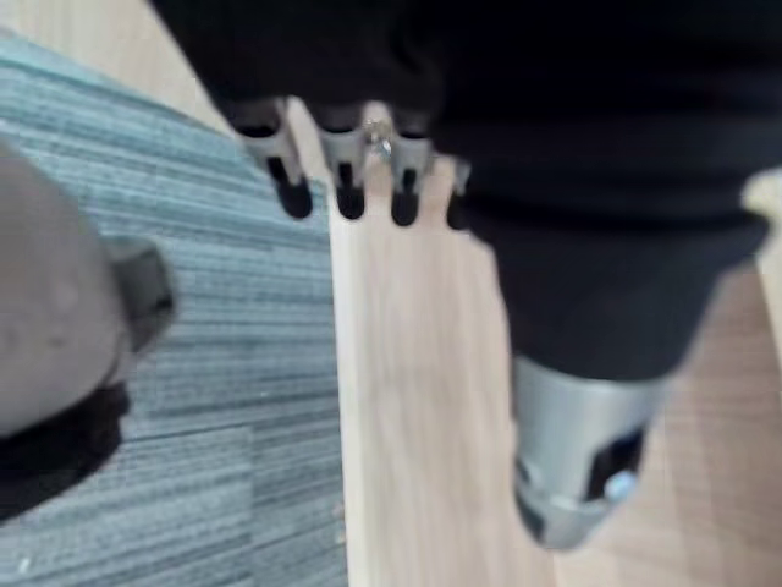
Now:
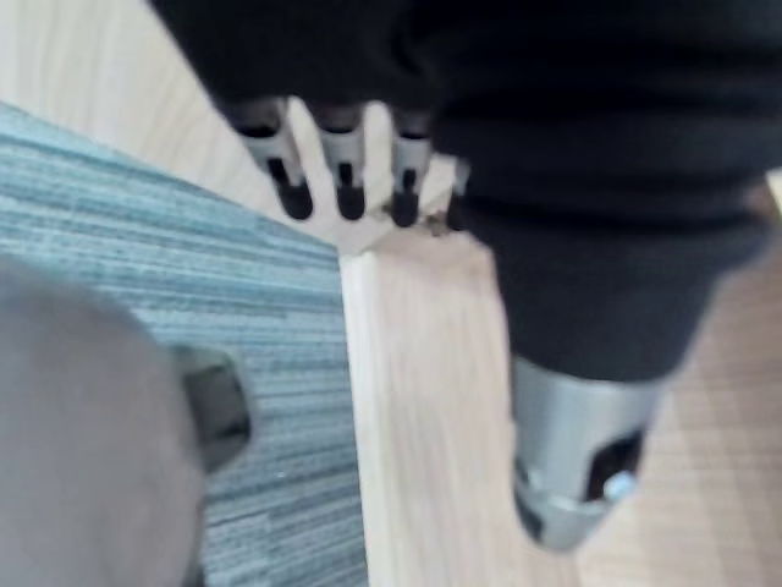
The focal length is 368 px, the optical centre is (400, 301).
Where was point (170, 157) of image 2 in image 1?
[149, 79]
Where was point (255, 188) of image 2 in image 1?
hidden
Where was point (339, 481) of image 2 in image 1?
[319, 405]
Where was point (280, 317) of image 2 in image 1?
[265, 250]
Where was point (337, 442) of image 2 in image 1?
[318, 370]
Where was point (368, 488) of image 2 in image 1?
[346, 412]
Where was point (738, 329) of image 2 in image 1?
hidden
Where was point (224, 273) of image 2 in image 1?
[209, 203]
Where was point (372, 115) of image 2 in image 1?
hidden
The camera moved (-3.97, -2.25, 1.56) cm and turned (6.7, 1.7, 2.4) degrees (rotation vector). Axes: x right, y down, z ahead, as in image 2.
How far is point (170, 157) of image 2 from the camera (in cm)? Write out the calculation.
Same point in image 1: (149, 79)
Lens distortion: small
Without the rotation = (149, 79) rotated by (-6.7, -1.7, -2.4) degrees = (140, 140)
Shift in x = 140 - 170 = -30 px
Pixels from centre = 140 - 400 = -260 px
Depth = (focal length * move right - pixels from centre * move ahead) / shift = (368 * (-3.97) - (-260) * 1.56) / (-30) = (-1460.96 - (-405.6)) / (-30) = -1055.36 / (-30) = 35.2 cm
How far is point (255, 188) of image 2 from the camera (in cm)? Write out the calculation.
Same point in image 1: hidden, so can't triangulate
Depth ~ 39.2 cm
